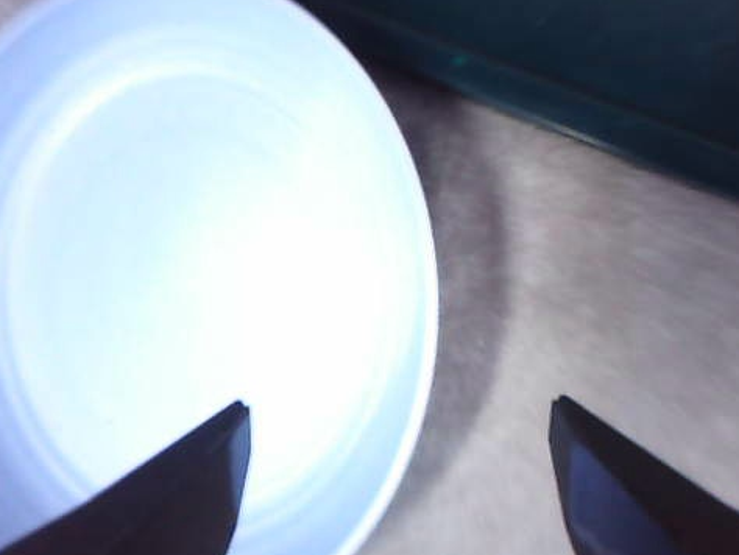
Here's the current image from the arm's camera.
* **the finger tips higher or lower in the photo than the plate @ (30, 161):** lower
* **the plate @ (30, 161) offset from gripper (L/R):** 131 millimetres left
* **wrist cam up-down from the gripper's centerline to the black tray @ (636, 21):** 62 millimetres up
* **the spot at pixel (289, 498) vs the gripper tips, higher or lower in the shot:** lower
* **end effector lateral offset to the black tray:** 60 millimetres right
